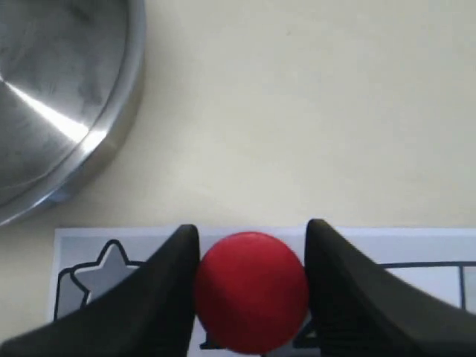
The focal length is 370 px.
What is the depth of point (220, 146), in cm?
19.3
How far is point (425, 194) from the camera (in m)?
0.182
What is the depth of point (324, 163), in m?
0.188
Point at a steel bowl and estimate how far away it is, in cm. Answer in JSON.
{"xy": [71, 53], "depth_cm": 20.7}
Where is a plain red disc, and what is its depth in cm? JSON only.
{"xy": [251, 290], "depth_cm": 10.0}
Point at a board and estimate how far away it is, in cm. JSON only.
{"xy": [433, 259], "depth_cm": 17.5}
